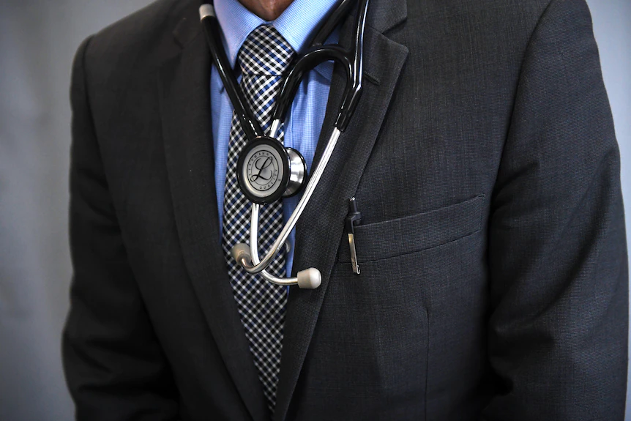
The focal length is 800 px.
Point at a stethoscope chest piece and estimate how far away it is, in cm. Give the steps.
Location: (269, 170)
Edges: (236, 166), (306, 176)
Size in pixels = √((306 − 236)² + (176 − 166)²) = 71 px
Real size ≈ 4.8 cm
Distance = focal length × real size / size in pixels = 800 × 4.8 / 71 = 54.1 cm
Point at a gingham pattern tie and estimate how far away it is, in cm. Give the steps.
Location: (236, 209)
Edges: (257, 28), (271, 411)
Size in pixels = √((271 − 257)² + (411 − 28)²) = 383 px
Real size ≈ 28.2 cm
Distance = focal length × real size / size in pixels = 800 × 28.2 / 383 = 58.9 cm
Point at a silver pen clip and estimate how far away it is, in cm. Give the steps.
Location: (351, 231)
Edges: (352, 198), (354, 273)
Size in pixels = √((354 − 352)² + (273 − 198)²) = 75 px
Real size ≈ 5.0 cm
Distance = focal length × real size / size in pixels = 800 × 5.0 / 75 = 53.3 cm
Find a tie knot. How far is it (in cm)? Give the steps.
Location: (265, 53)
Edges: (239, 61), (290, 45)
Size in pixels = √((290 − 239)² + (61 − 45)²) = 53 px
Real size ≈ 4.0 cm
Distance = focal length × real size / size in pixels = 800 × 4.0 / 53 = 60.4 cm
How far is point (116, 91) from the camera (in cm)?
65.6
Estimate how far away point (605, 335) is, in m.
0.551
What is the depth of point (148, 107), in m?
0.642
